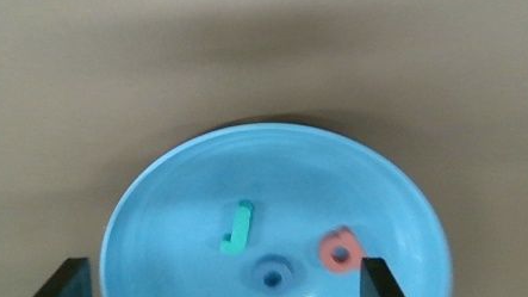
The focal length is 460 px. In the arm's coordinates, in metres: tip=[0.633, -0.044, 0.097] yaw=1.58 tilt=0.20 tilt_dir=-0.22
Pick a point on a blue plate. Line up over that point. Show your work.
Blue plate: at (278, 261)
Spot straight below the gripper: (244, 158)
Gap right in the picture ≈ 0.017 m
Gap up in the picture ≈ -0.067 m
Picture right, in the arm's axes = (cos(yaw), sin(yaw)) = (cos(1.58), sin(1.58)) = (-0.009, 1.000)
Picture up, in the arm's axes = (-sin(yaw), cos(yaw)) = (-1.000, -0.009)
Move = gap right × picture right + gap up × picture up = 0.017 × (-0.009, 1.000) + (-0.067) × (-1.000, -0.009) = (0.067, 0.018) m
New position = tip + move = (0.633, -0.044) + (0.067, 0.018) = (0.700, -0.026) m
Distance to move = √(0.067² + 0.018²) = 0.069 m
Lined up to begin with (within 0.02 m)? 0.069 ≥ 0.02, so no
